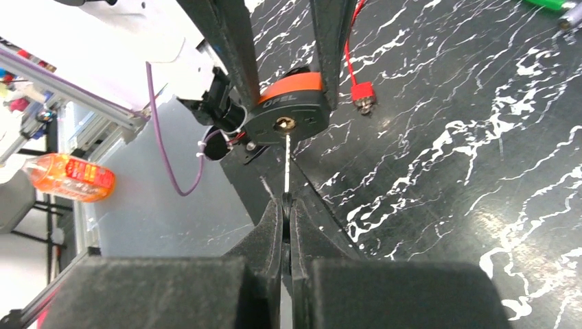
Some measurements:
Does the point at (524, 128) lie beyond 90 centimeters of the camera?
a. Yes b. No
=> b.
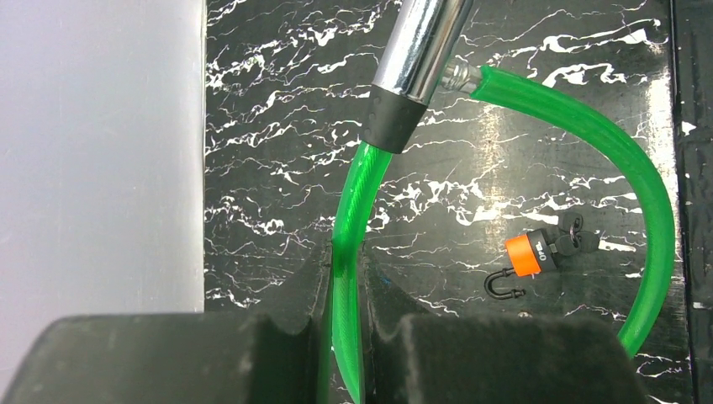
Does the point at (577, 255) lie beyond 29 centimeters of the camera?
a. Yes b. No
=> a.
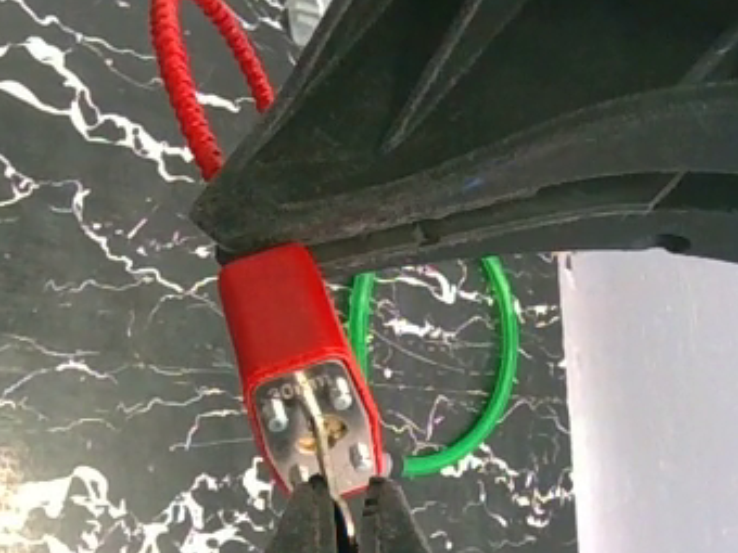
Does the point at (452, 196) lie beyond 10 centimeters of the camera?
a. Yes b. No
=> a.
